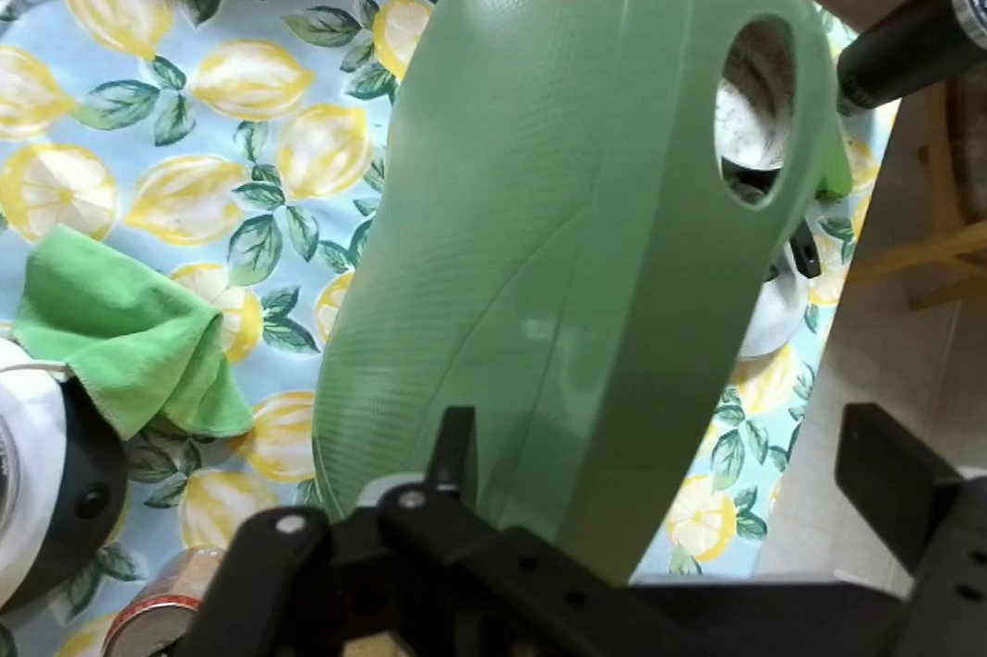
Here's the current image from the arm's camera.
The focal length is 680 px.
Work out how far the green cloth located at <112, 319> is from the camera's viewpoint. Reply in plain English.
The estimated depth of the green cloth located at <112, 319> from the camera is 45.5 centimetres.
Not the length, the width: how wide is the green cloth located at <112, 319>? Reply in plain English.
The breadth of the green cloth located at <112, 319> is about 9.8 centimetres.
